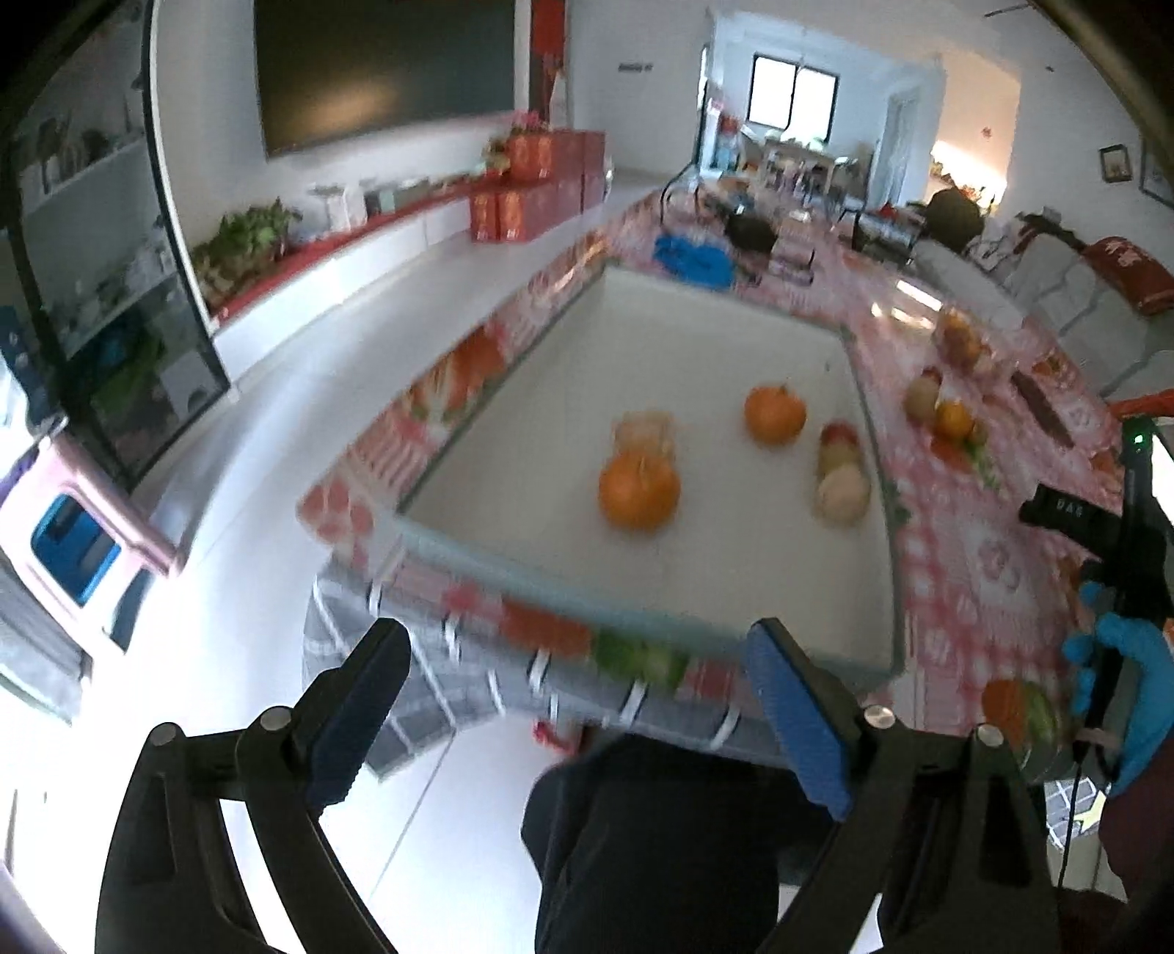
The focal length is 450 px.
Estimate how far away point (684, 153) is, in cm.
353.5
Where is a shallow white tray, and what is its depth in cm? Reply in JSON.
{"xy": [507, 511], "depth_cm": 21.1}
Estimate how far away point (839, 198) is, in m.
3.954
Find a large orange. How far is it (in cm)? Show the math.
Location: (637, 485)
Edge pixels: (598, 486), (678, 497)
Apparent size = √((678 − 598)² + (497 − 486)²) = 81 px
Actual size ≈ 3.5 cm
Depth = focal length × actual size ÷ apparent size = 450 × 3.5 ÷ 81 = 19.4 cm
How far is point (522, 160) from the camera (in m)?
2.005
